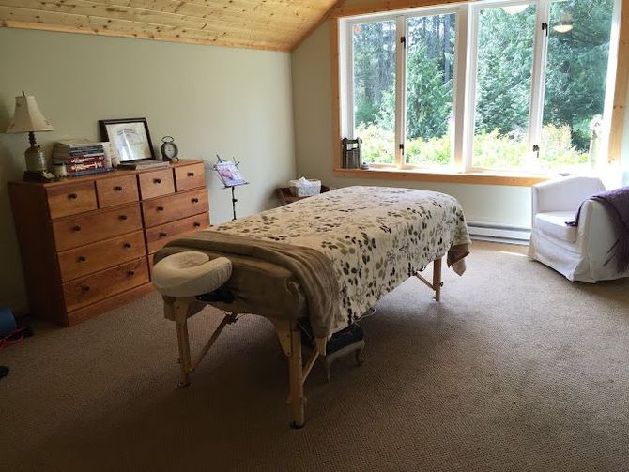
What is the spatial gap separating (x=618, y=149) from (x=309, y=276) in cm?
337

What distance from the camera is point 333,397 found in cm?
230

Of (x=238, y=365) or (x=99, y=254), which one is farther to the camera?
(x=99, y=254)

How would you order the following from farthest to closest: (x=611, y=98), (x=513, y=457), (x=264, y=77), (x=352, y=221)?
1. (x=264, y=77)
2. (x=611, y=98)
3. (x=352, y=221)
4. (x=513, y=457)

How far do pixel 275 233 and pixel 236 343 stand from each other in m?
0.86

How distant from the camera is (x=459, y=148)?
15.8 ft

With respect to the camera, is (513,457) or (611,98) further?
(611,98)

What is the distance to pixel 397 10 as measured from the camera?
4.82 meters

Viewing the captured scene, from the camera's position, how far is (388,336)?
114 inches

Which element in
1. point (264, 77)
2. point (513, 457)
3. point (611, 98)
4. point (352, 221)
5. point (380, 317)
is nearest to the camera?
point (513, 457)

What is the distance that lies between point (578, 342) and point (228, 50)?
12.4 ft

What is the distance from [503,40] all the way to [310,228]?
10.4ft

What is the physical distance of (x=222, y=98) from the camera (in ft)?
15.4

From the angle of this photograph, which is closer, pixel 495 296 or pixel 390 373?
pixel 390 373

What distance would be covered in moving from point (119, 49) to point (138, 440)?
285 cm

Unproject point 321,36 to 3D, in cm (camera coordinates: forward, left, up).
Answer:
(525, -7, 211)

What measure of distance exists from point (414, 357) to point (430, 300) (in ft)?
2.66

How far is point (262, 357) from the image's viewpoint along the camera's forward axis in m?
2.68

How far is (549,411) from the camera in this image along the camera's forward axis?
7.05 feet

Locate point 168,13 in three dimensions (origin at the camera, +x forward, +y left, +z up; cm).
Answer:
(373, 109, 167)

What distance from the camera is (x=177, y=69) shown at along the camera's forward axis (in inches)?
165

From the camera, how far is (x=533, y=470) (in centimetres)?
181

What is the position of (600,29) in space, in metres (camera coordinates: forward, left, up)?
(4.06, -2.33, 1.68)
